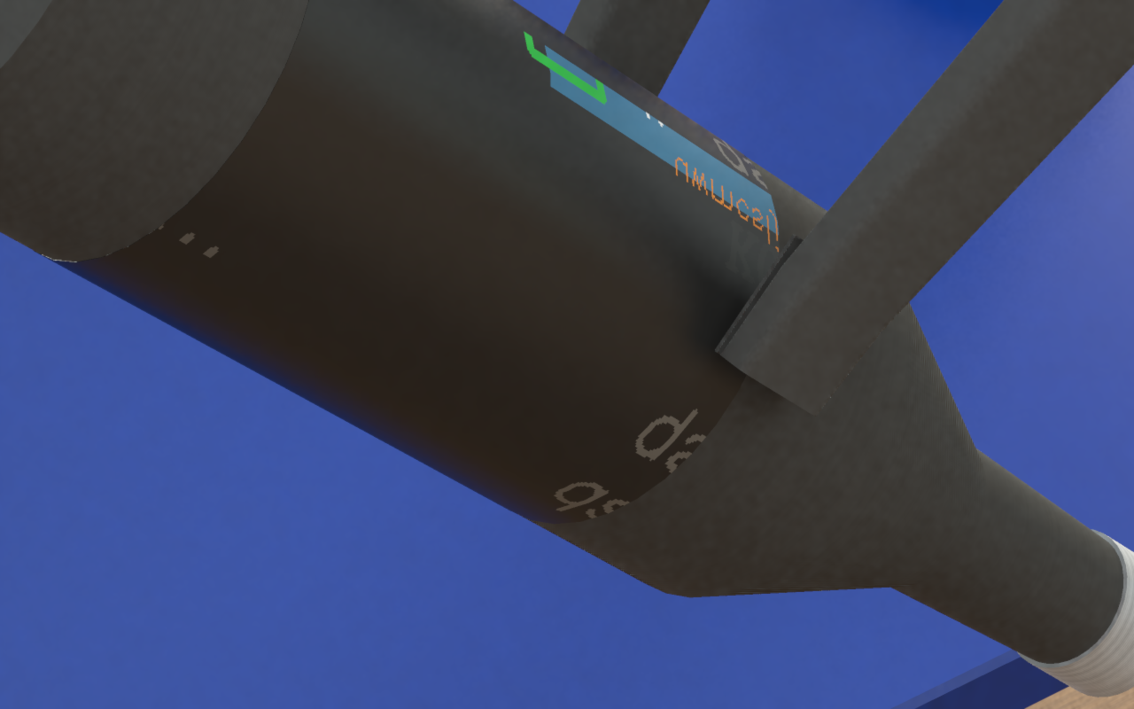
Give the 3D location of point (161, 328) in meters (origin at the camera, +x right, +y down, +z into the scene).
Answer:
(-0.115, -0.007, 1.040)

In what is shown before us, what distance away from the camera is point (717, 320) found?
24.33 inches

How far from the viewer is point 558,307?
1.963ft

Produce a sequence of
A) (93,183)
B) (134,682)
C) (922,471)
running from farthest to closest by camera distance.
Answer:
(134,682)
(922,471)
(93,183)

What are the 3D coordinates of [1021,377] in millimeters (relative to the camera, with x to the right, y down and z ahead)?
(130, 6, 1043)

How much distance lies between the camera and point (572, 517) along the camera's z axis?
25.09 inches

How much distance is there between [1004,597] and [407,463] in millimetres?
326

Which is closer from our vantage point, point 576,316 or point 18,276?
point 576,316

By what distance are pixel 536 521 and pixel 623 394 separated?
0.045 m

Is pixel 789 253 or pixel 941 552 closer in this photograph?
pixel 789 253

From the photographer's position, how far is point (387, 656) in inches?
37.61

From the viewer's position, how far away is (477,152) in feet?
1.910

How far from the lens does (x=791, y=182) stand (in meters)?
1.098

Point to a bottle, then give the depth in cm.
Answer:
(523, 297), 59.4 cm

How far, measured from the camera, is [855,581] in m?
0.680

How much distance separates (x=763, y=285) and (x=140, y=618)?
383 millimetres

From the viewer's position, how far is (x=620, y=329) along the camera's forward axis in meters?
0.606

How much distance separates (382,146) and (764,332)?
79mm
